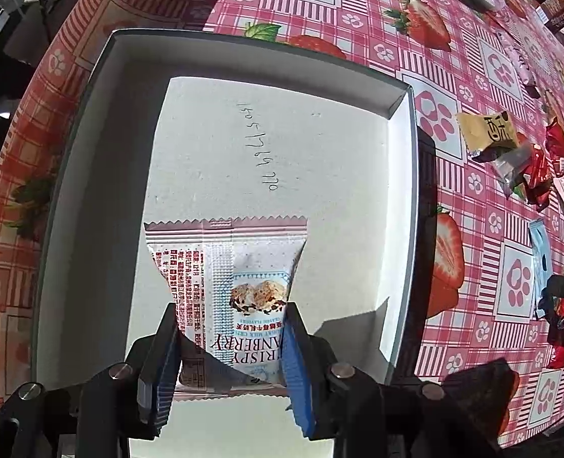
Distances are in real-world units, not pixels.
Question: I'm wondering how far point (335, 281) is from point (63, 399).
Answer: 16.4 centimeters.

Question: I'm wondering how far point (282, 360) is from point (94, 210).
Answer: 14.7 centimeters.

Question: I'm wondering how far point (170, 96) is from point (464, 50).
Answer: 30.5 centimeters.

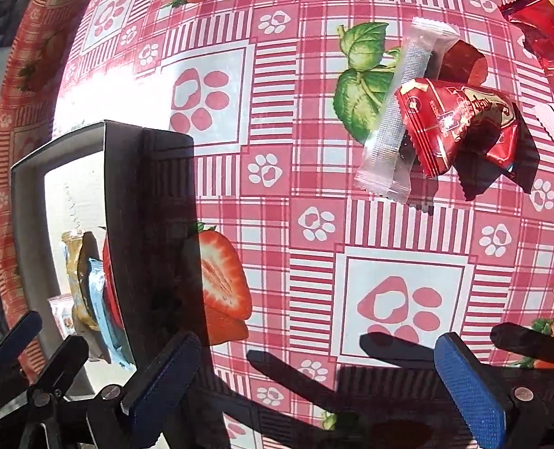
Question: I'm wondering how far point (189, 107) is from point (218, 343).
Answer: 14.9 centimeters.

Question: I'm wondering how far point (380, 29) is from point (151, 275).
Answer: 20.4 centimeters.

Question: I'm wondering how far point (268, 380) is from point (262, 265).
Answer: 7.9 centimeters.

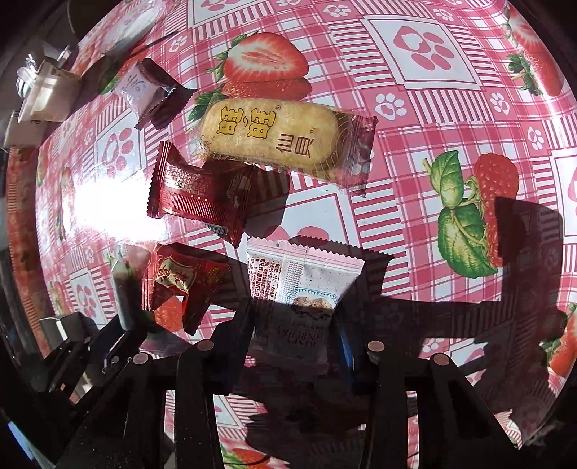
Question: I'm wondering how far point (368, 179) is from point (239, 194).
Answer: 6.2 centimeters.

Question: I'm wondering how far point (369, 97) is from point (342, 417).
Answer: 21.2 centimeters.

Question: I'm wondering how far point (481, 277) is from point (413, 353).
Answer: 6.4 centimeters.

